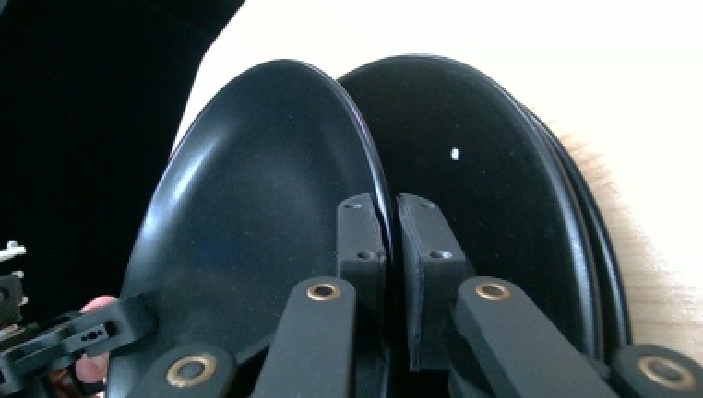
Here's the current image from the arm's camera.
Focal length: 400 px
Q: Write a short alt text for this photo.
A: A robot gripper closes on the rim of a shiny black dish on a pale wooden surface.
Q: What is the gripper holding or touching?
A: The rim of a black plate
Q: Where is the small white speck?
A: The small white speck is on the black plate to the right of the gripped one.
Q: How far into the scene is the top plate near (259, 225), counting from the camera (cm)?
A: 19.6 centimeters
